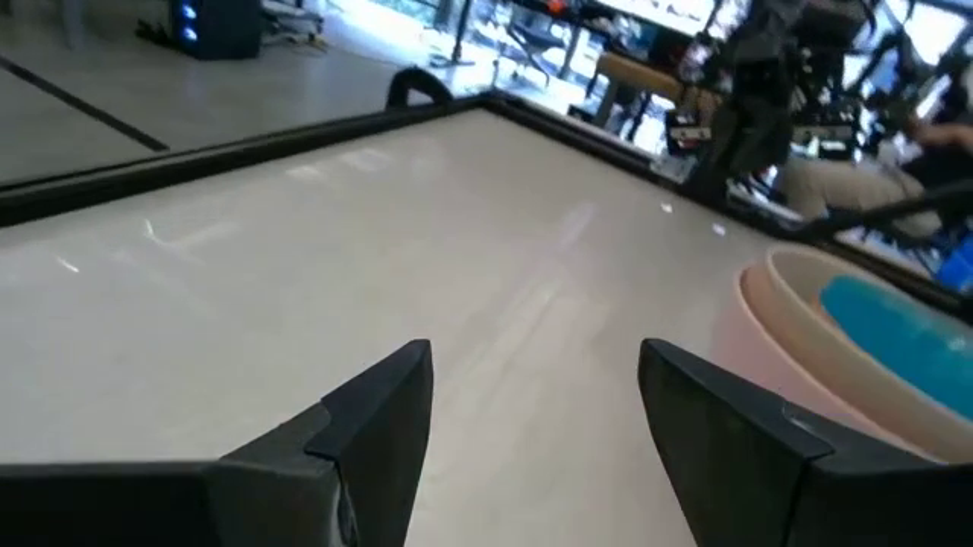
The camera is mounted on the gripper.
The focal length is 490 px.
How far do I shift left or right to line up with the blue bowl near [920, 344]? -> Probably 257 millimeters to the right.
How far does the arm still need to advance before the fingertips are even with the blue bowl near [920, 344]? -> 176 millimeters from the fingertips.
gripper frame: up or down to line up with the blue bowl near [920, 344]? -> The gripper should go down.
